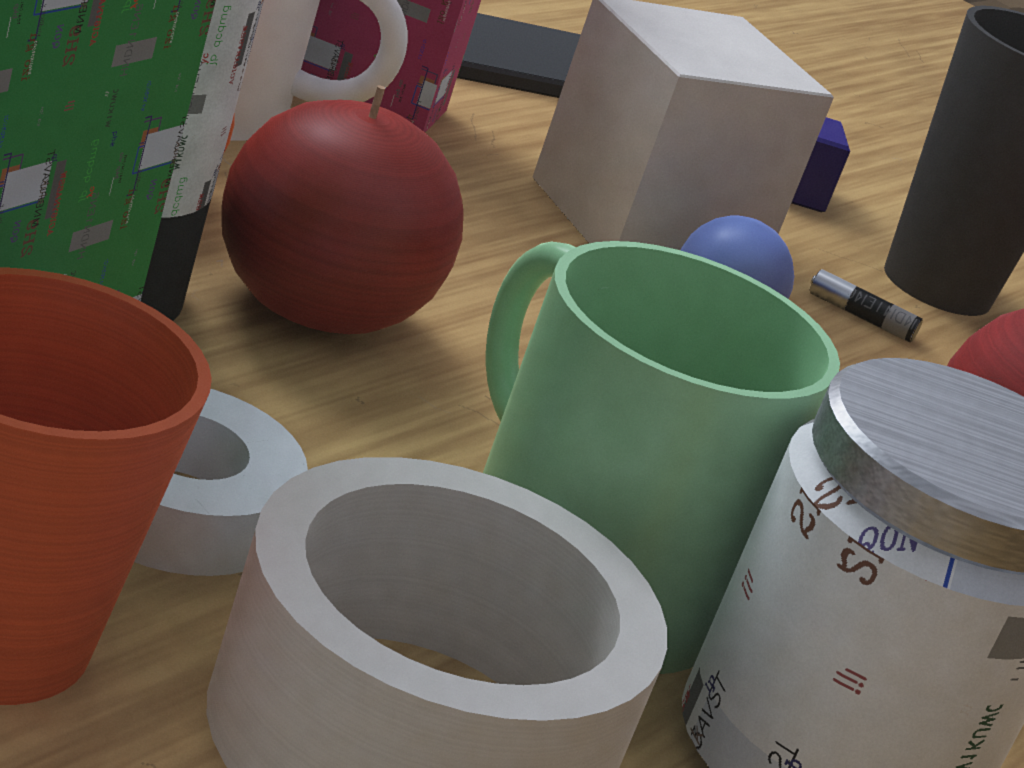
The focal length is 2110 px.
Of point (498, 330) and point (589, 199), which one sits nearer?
point (498, 330)

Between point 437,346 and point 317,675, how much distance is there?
0.819 ft

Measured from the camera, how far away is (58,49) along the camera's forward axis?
50.2 cm

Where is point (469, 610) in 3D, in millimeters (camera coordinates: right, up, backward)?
(-11, -58, -536)

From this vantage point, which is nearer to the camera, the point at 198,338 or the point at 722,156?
the point at 198,338

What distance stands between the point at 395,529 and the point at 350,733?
0.264ft

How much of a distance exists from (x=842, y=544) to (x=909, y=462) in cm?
2.5

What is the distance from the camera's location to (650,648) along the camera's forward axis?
48.6 centimetres

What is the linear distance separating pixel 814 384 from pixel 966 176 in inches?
12.26

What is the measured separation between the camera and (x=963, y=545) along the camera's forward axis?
47.6 cm

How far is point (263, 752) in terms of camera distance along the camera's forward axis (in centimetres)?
46.9

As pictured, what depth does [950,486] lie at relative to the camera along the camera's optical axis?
1.564ft

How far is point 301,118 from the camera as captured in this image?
0.648 m

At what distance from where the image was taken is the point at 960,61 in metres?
0.818

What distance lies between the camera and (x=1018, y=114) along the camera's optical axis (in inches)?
31.64

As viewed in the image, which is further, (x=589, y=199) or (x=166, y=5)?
(x=589, y=199)

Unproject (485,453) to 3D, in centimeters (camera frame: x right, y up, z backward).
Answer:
(-0.8, -2.1, -63.9)
